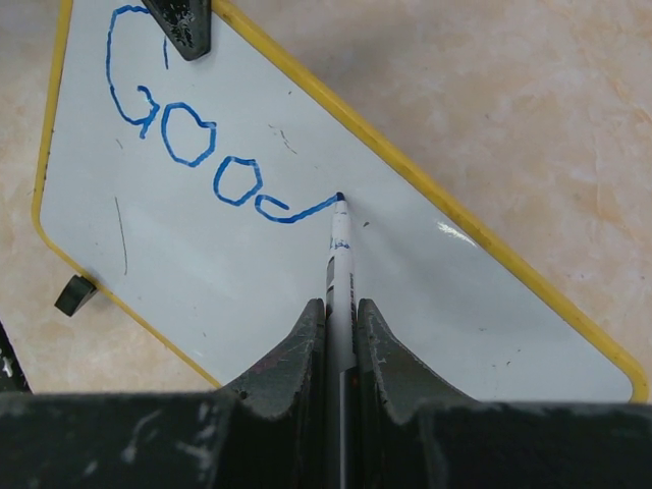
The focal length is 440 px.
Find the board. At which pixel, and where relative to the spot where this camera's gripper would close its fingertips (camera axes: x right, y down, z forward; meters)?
(231, 265), offset (-0.055, -0.011, 0.083)

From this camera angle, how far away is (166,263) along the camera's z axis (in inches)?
10.07

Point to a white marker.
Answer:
(338, 250)

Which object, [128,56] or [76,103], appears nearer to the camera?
[128,56]

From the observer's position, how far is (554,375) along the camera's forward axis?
0.18m

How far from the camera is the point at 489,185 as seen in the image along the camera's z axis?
0.35 m

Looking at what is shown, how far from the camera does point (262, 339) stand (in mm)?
252

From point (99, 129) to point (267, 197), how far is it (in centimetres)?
9.7

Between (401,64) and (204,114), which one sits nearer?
(204,114)

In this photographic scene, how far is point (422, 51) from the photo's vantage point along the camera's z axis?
36.0 cm

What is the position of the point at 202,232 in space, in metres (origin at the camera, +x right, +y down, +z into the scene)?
(-0.063, -0.006, 0.230)

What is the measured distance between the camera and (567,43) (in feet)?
1.20

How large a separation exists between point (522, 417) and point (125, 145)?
230 millimetres

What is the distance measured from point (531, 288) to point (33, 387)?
33.3 centimetres

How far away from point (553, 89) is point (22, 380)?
0.47m

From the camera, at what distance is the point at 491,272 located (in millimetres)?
170

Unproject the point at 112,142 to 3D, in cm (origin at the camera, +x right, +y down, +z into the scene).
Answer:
(-10.6, -5.1, 22.6)

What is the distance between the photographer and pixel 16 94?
341 mm

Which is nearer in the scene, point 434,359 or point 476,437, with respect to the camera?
point 476,437
